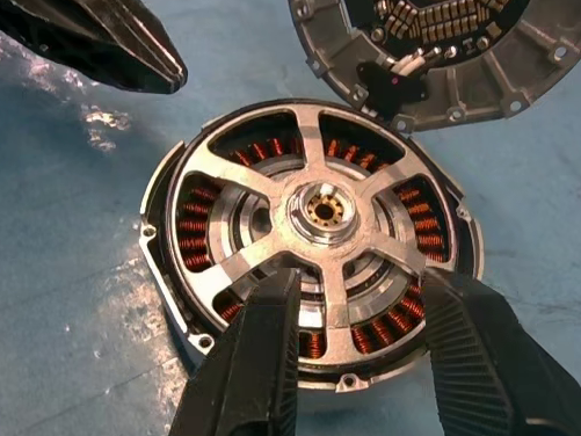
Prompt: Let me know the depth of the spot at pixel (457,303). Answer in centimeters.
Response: Around 7.8 cm

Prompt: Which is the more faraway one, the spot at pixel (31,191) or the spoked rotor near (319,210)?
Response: The spot at pixel (31,191)

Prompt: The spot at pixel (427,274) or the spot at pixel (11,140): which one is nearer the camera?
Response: The spot at pixel (427,274)

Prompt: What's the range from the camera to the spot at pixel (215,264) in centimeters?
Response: Around 11.9 cm

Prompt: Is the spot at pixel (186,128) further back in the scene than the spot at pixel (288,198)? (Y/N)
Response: Y

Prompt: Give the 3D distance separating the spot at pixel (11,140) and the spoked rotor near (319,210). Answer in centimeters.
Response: Around 12.4 cm

